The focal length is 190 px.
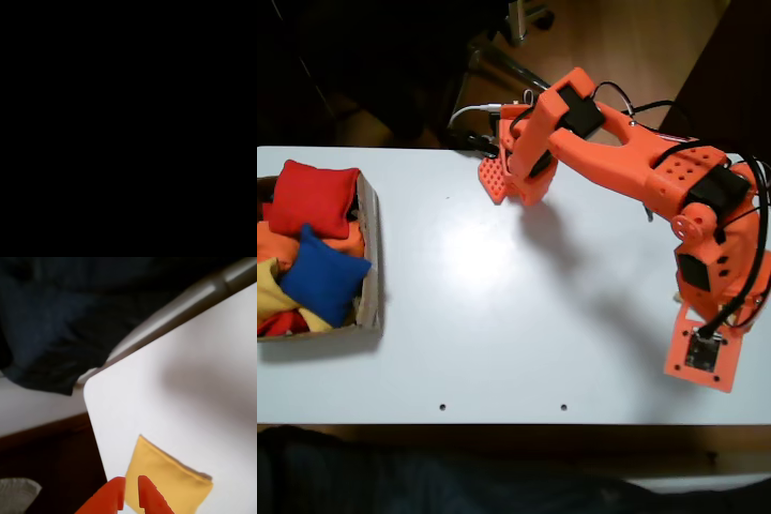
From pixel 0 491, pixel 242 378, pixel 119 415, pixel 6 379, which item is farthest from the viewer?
pixel 6 379

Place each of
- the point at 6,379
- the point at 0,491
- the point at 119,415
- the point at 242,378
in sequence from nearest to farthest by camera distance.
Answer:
the point at 242,378 → the point at 119,415 → the point at 0,491 → the point at 6,379

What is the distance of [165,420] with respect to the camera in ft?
0.747

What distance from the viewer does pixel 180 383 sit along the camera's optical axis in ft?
0.701

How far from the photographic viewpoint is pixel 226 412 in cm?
19.2

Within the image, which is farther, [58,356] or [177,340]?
[58,356]

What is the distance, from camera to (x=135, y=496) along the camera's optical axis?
0.853 ft

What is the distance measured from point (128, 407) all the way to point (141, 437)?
43 millimetres

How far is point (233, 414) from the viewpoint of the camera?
188 millimetres

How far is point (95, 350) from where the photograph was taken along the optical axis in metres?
0.477

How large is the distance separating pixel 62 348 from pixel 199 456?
1.292 feet

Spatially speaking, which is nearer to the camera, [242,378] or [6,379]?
[242,378]

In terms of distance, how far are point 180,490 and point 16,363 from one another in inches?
21.40

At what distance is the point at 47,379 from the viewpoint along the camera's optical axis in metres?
0.577

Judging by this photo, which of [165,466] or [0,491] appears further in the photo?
[0,491]

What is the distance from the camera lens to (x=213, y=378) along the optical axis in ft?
0.640

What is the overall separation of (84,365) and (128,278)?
280mm

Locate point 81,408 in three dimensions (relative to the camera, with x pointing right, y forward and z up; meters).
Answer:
(-0.169, 0.666, -0.084)

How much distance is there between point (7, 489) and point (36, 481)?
6.7 cm

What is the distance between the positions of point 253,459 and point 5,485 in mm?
448

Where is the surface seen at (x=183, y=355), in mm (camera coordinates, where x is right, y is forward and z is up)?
(61, 210, 33)

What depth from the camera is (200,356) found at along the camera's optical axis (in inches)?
7.89

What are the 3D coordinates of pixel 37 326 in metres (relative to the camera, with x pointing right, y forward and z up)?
(-0.228, 0.470, 0.149)
